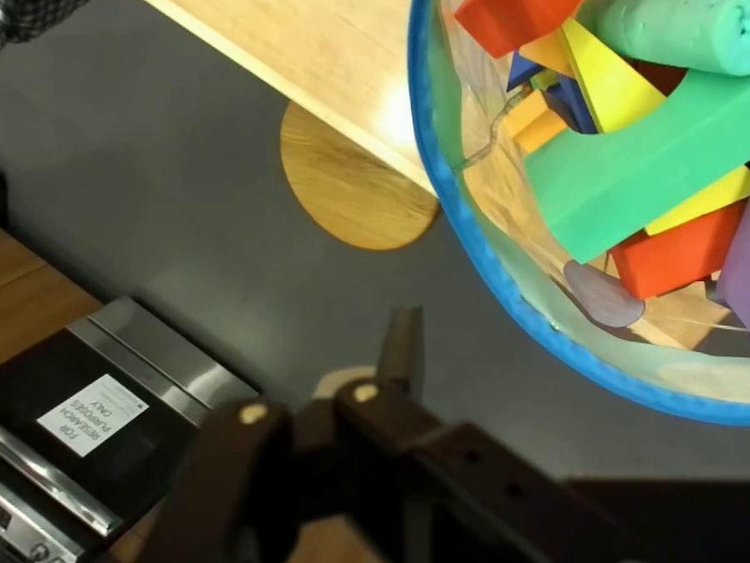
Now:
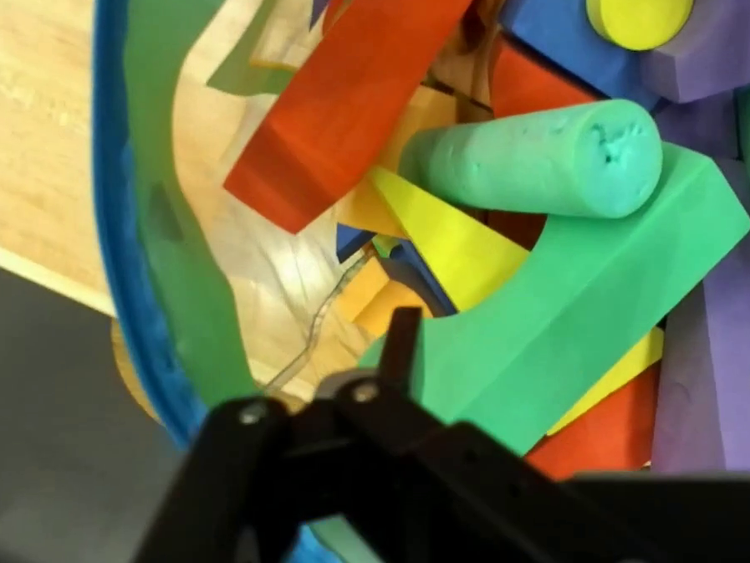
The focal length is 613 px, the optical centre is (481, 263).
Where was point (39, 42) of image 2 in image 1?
out of view
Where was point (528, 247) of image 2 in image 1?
[666, 93]
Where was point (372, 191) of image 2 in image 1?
[557, 34]
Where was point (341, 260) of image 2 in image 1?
[508, 90]
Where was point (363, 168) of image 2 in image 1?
[565, 14]
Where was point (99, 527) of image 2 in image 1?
[237, 297]
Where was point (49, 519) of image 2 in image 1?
[199, 283]
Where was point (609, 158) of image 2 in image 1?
[744, 31]
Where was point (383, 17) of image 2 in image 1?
out of view
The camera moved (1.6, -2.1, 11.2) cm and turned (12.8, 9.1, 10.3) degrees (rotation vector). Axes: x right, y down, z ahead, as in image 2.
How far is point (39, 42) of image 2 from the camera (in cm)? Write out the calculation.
Match in image 1: out of view, so can't triangulate
Depth ≈ 47.2 cm
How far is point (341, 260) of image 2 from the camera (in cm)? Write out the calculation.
Match in image 1: (508, 90)
Lens distortion: small
With the camera's turn undone = (508, 90) rotated by (-12.8, -9.1, -10.3) degrees = (393, 237)
Shift in x = 393 - 341 = 52 px
Pixels from centre = 393 - 481 = -88 px
Depth = (focal length × move right - pixels from centre × move ahead) / shift = (613 × 1.6 - (-88) × 11.2) / 52 = (980.8 - (-985.6)) / 52 = 1966.4 / 52 = 37.8 cm
